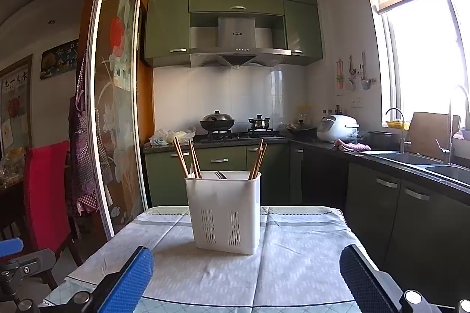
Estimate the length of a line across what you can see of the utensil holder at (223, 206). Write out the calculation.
Physical span ≈ 14.1 cm
Edges: (190, 212), (260, 212)
Apparent span = 260 - 190 = 70 px
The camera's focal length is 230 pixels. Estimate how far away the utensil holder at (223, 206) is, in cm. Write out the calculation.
Distance = focal length * physical span / apparent span = 230 * 14.1 / 70 = 46.3 cm
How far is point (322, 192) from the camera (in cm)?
150.7
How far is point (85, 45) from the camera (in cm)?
103.0
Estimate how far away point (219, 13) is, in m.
1.741
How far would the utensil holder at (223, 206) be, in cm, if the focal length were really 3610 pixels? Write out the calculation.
Distance = focal length * physical span / apparent span = 3610 * 14.1 / 70 = 727.2 cm
